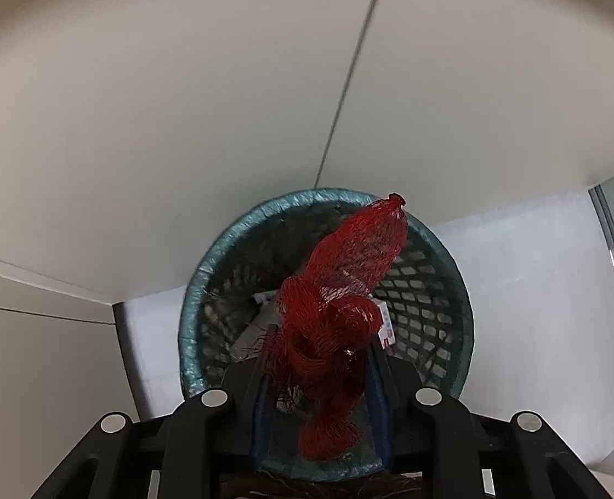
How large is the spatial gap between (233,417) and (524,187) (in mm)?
718

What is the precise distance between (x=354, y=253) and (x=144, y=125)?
16.6cm

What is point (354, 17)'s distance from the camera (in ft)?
0.497

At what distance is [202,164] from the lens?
26.3cm

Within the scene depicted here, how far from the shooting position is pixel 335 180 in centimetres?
37.0

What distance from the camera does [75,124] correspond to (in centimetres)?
16.3

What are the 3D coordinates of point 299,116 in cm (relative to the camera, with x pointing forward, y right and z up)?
(23.6, -0.6, 9.8)

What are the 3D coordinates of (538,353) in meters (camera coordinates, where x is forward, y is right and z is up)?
(0.834, 0.717, -0.323)

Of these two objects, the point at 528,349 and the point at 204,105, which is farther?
the point at 528,349

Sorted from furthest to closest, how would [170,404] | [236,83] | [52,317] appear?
[170,404] > [52,317] > [236,83]

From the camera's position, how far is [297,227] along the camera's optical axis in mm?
355

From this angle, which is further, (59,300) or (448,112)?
(59,300)

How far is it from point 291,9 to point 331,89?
7.9 cm

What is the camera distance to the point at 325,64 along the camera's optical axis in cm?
18.6

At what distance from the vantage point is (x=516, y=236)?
90.2 centimetres

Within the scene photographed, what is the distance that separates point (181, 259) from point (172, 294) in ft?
0.976

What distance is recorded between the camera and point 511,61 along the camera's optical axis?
0.201 metres
